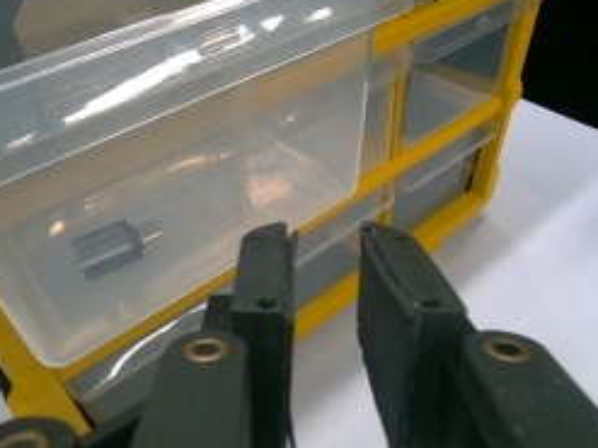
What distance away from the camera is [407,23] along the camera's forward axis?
0.29 m

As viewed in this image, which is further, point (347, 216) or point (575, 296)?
point (575, 296)

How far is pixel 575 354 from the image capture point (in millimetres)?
381

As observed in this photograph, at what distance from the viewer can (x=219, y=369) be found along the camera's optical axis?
0.220ft

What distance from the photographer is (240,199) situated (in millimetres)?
147

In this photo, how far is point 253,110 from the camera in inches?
5.18

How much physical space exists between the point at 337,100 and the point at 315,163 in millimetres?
20

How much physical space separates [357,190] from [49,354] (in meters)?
0.24

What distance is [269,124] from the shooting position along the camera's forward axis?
0.14 meters

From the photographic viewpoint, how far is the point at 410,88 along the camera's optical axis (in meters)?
0.33

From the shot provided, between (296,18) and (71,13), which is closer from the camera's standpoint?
(296,18)

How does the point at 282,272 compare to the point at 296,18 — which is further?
the point at 296,18

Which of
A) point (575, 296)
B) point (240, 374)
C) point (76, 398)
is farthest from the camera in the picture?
point (575, 296)

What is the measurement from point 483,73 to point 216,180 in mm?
304

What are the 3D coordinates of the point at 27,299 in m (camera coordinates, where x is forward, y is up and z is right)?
(0.115, -0.017, -0.062)

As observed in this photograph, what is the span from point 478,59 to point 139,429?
0.37 meters

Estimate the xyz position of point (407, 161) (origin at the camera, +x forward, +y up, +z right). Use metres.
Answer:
(0.365, 0.043, 0.074)

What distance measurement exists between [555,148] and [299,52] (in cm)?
52.8

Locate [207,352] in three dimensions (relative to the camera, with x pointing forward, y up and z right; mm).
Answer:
(71, -18, -13)

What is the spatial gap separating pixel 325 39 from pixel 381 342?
0.07 metres

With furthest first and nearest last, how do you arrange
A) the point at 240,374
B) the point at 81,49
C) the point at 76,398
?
the point at 76,398 → the point at 81,49 → the point at 240,374

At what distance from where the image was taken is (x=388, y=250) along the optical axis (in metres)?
0.10

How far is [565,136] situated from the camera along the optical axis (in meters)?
0.58
